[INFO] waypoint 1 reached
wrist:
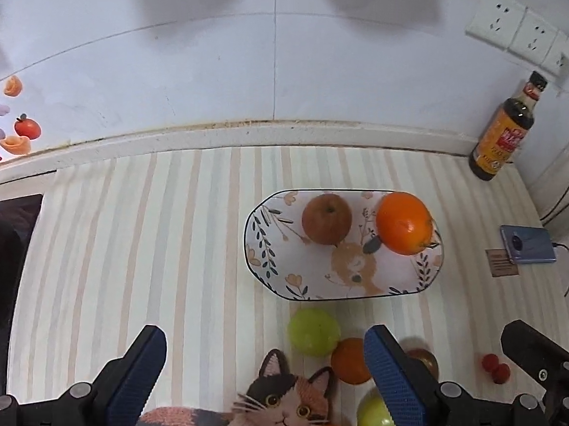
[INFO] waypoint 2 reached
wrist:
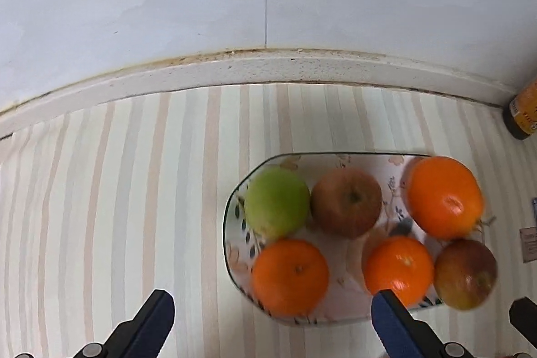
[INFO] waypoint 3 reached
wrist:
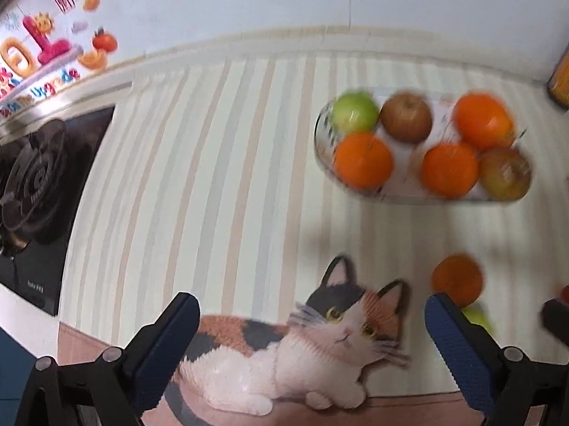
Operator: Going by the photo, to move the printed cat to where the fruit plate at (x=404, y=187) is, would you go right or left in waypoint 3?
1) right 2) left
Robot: 1
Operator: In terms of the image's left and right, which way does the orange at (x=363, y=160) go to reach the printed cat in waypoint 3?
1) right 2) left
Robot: 2
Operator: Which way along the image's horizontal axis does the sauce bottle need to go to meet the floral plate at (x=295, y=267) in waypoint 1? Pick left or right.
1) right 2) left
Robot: 2
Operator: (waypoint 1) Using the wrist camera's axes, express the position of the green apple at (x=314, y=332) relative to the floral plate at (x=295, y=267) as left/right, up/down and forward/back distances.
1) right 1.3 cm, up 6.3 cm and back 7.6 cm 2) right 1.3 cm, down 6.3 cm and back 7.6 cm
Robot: 2
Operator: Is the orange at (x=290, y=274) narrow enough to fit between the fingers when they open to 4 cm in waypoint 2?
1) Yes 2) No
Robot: 2
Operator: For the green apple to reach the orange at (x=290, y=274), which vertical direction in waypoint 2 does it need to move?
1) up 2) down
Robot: 2
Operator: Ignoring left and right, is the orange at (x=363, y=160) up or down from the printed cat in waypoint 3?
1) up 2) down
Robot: 1
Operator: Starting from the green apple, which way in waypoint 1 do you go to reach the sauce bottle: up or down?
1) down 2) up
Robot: 2
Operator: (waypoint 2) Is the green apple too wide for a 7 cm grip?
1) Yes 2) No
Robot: 2
